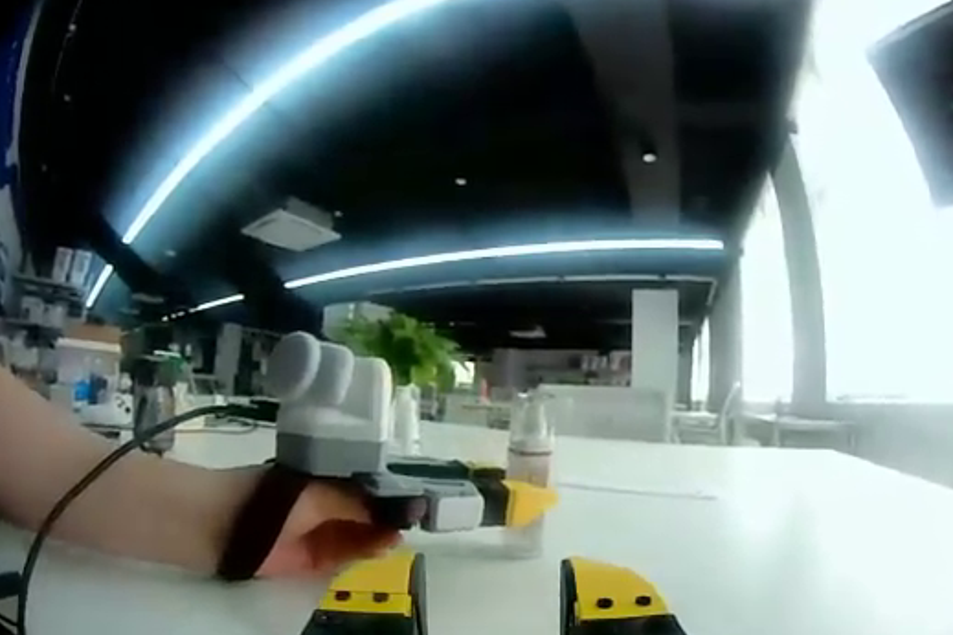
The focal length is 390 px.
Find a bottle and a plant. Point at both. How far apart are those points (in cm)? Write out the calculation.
Bottle: pixel (531, 434), depth ≈ 27.5 cm
Plant: pixel (421, 356), depth ≈ 97.7 cm
Difference in the image plane ≈ 24.8 cm
Depth difference = 97.7 − 27.5 = 70.2 cm
Straight-line distance = √(difference in the image plane² + depth difference²) = √(24.8² + 70.2²) = 74.5 cm
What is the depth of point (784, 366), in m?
2.389
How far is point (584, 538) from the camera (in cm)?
31.7
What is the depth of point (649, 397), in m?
1.243
